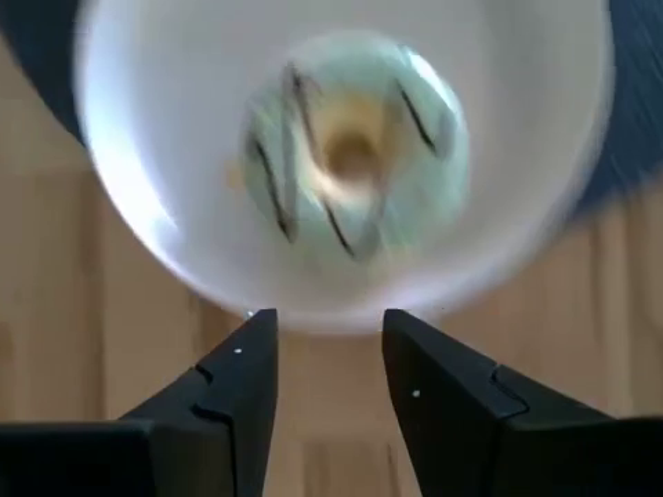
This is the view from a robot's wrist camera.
Q: Where along the depth axis is the green-white donut at (355, 144), counting from the camera, in inches? Round it. Use a full sentence.
A: From the lens, the green-white donut at (355, 144) is about 6 inches away.
Q: Range to the spot at (113, 348), in inches? Round it. Use a full sentence.
A: The depth at the spot at (113, 348) is 7 inches.
Q: Find the depth of the spot at (10, 275). Answer in inches. Round it. Use a full sentence.
A: The spot at (10, 275) is at a depth of 7 inches.
